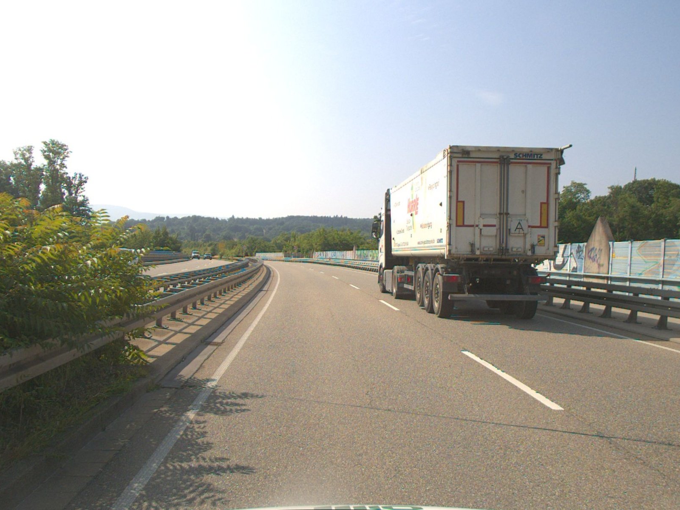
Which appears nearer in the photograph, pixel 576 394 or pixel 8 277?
pixel 8 277

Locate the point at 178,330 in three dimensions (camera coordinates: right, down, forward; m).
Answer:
(-2.87, 1.29, 12.16)

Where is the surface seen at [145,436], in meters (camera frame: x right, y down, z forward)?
(-1.63, 1.45, 5.75)

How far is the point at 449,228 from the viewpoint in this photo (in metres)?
15.3

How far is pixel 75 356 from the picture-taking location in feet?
21.5

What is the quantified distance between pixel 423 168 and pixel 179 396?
12.6 metres

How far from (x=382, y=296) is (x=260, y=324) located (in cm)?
1056

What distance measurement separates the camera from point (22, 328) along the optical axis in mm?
5284

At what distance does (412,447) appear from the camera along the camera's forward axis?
18.1ft

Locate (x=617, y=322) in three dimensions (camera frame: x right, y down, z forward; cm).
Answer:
(624, 145, 1551)

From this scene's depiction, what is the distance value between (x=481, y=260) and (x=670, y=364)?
6837mm

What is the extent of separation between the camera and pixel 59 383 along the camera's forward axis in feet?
20.9

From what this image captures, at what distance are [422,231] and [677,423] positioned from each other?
1273cm

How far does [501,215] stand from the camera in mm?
14626

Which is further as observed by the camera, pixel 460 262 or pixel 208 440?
pixel 460 262

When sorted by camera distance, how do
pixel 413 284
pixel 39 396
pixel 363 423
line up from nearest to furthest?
pixel 39 396 < pixel 363 423 < pixel 413 284

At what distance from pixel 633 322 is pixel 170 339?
1057 centimetres

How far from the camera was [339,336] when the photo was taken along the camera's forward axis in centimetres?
1273

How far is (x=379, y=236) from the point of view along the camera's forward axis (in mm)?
27898

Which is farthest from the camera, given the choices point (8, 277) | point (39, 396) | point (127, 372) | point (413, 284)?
point (413, 284)

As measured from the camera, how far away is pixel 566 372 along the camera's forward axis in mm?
9120

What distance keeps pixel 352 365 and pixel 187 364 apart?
225 cm

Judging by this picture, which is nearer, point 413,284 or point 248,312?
point 248,312
